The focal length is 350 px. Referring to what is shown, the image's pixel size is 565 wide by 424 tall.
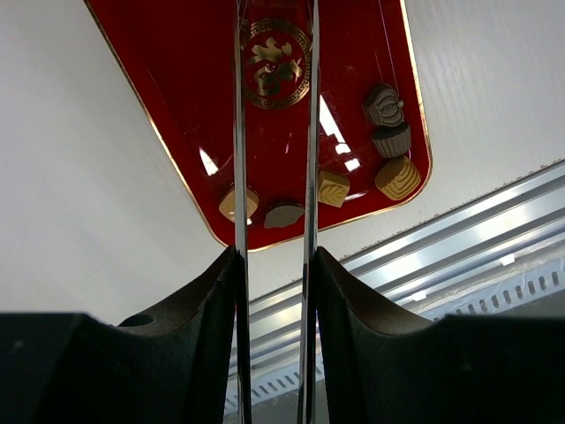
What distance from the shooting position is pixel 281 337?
0.344 meters

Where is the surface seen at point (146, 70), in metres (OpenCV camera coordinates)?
(-0.088, -0.092, 0.221)

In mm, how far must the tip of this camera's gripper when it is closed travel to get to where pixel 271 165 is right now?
119

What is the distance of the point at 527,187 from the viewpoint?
0.883 ft

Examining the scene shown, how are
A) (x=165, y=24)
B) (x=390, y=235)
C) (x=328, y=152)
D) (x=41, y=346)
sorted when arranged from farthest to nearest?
(x=390, y=235) > (x=328, y=152) > (x=165, y=24) > (x=41, y=346)

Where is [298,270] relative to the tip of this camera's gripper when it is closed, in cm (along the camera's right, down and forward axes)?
(1.7, 3.2, 15.6)

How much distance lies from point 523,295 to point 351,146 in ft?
0.741

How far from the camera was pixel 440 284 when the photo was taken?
31.3 cm

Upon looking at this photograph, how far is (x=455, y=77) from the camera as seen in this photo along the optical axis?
0.230m

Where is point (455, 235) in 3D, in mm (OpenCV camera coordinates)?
(145, 18, 290)

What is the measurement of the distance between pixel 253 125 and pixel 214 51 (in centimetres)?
5.3

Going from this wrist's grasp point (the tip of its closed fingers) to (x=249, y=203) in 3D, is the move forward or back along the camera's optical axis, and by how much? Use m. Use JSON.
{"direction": "forward", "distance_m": 0.109}

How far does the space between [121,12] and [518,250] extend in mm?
348

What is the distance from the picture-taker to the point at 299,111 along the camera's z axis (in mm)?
238

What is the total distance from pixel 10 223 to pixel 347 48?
29.3cm

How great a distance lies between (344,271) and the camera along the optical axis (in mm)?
114

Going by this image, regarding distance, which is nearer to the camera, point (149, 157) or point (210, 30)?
point (210, 30)

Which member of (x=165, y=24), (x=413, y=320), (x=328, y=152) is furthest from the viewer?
(x=328, y=152)

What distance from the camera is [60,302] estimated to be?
321mm

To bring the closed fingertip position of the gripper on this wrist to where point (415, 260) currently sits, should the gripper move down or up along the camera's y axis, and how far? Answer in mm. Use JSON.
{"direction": "down", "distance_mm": 22}

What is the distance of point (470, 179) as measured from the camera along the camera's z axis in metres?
0.266

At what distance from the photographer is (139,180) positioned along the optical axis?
0.263 meters

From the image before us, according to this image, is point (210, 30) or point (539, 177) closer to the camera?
point (210, 30)

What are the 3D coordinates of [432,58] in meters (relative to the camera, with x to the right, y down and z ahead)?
(0.097, -0.101, 0.224)

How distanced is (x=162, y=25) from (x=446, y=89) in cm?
18.9

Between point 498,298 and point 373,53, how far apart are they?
0.826 feet
